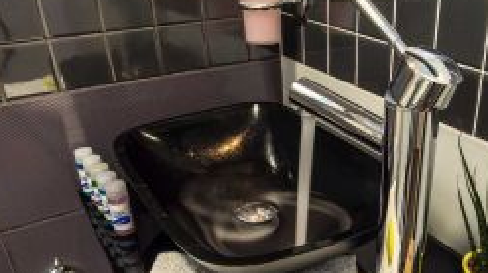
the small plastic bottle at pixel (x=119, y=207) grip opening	26 mm
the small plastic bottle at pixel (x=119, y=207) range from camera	748 mm
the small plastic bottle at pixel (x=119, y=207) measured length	65 mm
